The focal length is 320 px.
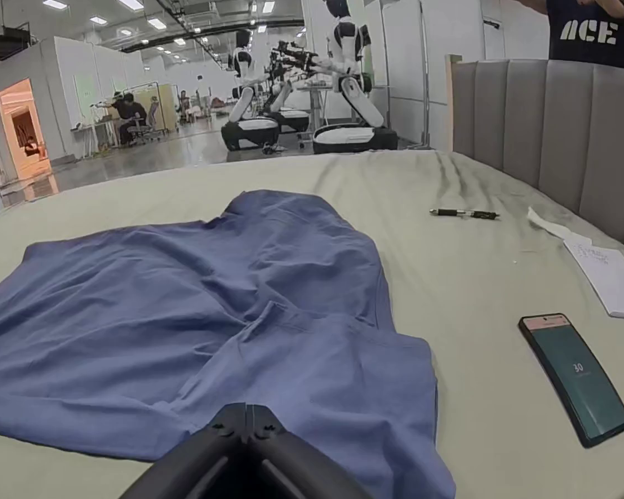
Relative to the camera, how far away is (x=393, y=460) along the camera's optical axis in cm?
17.9

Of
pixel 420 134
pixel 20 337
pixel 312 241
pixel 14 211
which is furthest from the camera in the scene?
pixel 420 134

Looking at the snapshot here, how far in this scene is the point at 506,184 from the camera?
747 millimetres

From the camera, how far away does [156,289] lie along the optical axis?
1.132 feet

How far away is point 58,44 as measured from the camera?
4399 mm

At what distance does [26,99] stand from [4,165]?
5.596ft

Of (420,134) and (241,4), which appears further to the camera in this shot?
(241,4)

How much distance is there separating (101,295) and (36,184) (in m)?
6.158

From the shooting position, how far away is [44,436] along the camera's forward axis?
162 mm

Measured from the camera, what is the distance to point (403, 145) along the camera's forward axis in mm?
3586

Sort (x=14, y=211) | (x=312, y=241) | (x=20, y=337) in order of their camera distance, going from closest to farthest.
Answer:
(x=20, y=337)
(x=312, y=241)
(x=14, y=211)

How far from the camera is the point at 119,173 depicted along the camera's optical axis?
3.783 m

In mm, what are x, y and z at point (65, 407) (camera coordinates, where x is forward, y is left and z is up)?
(189, 205, -136)

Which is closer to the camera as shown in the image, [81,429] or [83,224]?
[81,429]

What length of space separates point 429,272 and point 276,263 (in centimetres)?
19.9

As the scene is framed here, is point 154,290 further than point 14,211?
No

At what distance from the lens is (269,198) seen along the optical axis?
1.750 feet

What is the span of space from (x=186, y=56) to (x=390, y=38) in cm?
539.7

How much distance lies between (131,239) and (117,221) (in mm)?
172

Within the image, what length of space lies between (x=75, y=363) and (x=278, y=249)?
0.922ft

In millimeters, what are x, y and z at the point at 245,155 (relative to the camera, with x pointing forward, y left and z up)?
(3606, 750, 1129)

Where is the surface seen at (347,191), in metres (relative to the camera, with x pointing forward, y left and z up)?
(0.694, -0.080, 0.126)

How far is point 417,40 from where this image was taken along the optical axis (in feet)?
9.582
